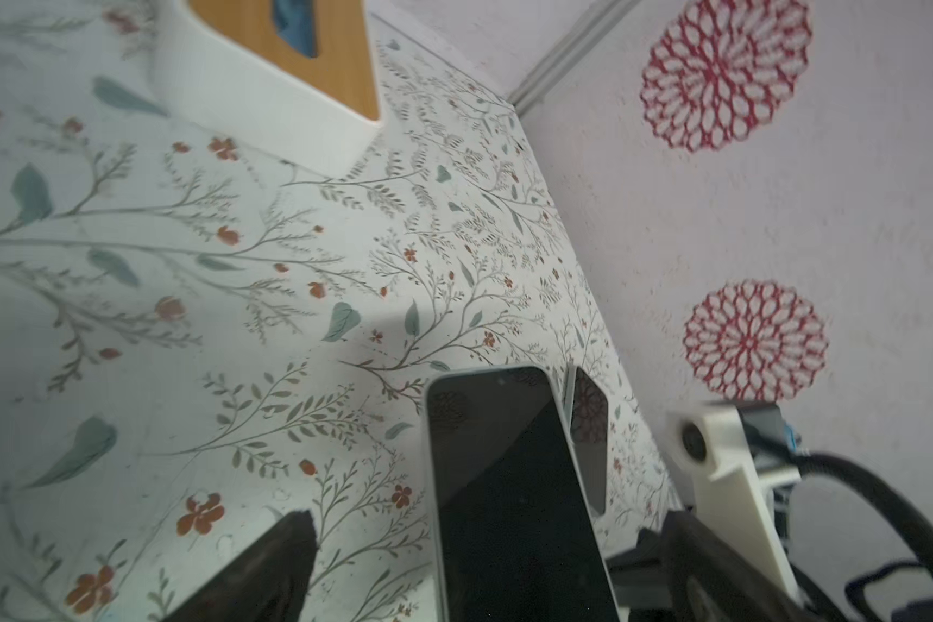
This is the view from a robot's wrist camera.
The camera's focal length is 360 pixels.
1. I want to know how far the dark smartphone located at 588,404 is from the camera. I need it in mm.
Estimated at 418 mm.
